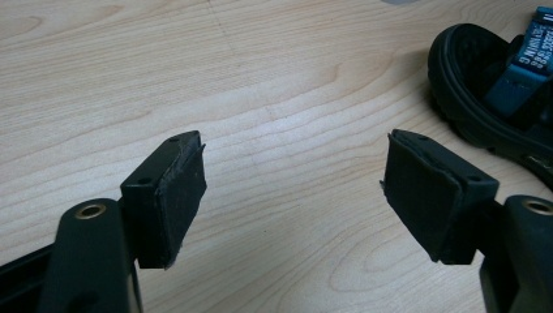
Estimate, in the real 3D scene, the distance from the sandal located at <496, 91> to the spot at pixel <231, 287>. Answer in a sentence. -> The straight-line distance between the sandal located at <496, 91> and the spot at pixel <231, 287> is 19.1 centimeters.
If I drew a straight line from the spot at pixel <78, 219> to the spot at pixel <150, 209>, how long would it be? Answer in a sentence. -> Measured point to point, the spot at pixel <78, 219> and the spot at pixel <150, 209> are 1.6 centimeters apart.
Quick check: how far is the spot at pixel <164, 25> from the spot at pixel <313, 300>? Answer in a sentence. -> The distance separating the spot at pixel <164, 25> and the spot at pixel <313, 300> is roughly 20.3 centimeters.
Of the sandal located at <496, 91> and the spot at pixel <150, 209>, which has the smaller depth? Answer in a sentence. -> Of the two, the sandal located at <496, 91> and the spot at pixel <150, 209>, the one nearest the camera is the spot at pixel <150, 209>.
